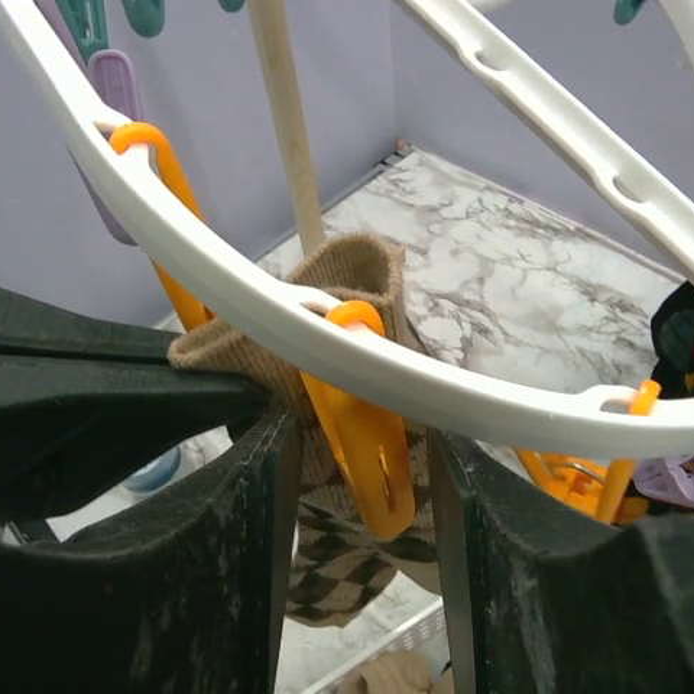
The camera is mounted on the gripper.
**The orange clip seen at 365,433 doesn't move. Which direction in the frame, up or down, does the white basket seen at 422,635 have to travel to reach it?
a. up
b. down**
a. up

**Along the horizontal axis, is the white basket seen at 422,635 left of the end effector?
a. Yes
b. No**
b. No

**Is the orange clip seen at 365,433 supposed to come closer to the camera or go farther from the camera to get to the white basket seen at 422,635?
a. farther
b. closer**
a. farther

